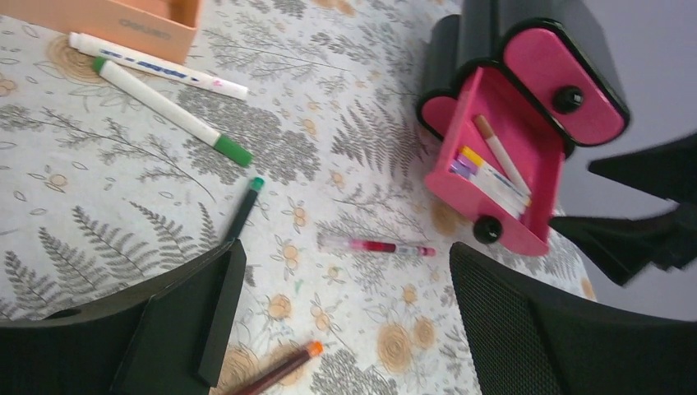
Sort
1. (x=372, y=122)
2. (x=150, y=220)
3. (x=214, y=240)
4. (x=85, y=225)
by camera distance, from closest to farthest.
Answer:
(x=85, y=225), (x=150, y=220), (x=214, y=240), (x=372, y=122)

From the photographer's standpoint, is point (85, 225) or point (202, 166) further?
point (202, 166)

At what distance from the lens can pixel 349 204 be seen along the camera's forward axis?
34.1 cm

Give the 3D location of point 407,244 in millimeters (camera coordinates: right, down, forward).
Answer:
(59, 45, 370)

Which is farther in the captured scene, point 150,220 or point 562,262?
point 562,262

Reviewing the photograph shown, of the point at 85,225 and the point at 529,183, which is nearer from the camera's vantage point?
the point at 85,225

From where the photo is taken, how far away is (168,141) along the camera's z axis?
0.26m

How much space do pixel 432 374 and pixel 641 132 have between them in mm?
610

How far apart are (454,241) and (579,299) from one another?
13.54 inches

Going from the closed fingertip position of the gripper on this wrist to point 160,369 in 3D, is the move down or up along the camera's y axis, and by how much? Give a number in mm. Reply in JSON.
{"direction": "down", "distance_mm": 22}

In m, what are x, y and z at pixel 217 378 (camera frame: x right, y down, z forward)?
(-0.045, 0.060, 0.119)

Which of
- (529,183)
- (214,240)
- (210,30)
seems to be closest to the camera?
(214,240)

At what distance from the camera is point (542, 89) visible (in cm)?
38.4

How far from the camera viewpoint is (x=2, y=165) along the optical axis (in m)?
0.20

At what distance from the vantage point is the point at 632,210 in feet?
2.08

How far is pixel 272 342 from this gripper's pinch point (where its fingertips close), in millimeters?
140

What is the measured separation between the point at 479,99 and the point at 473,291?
0.36 metres

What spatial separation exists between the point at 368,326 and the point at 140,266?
0.597 ft

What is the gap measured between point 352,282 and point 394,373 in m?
0.09

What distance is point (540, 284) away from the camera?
0.10 metres

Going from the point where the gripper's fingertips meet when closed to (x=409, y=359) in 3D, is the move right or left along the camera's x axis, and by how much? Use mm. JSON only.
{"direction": "right", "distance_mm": 56}

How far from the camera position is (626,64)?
0.65m

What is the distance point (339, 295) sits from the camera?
0.30m

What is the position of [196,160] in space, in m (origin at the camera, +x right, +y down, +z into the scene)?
(-0.115, -0.031, 0.265)

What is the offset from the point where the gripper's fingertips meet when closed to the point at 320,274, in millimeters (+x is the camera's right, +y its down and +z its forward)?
(-23, 42, 144)

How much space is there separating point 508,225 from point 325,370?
0.24 meters

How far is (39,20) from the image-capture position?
229mm
